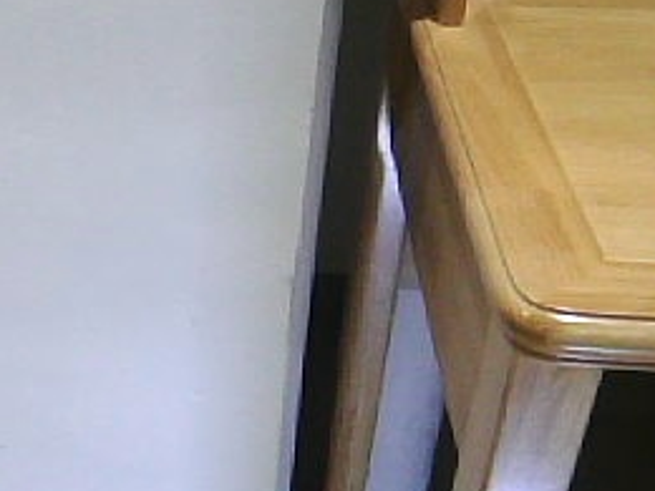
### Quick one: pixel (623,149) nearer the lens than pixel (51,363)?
Yes.

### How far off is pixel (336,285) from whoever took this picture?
1.148 m.

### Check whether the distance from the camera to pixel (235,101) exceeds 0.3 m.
Yes.

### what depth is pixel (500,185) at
0.589 m.

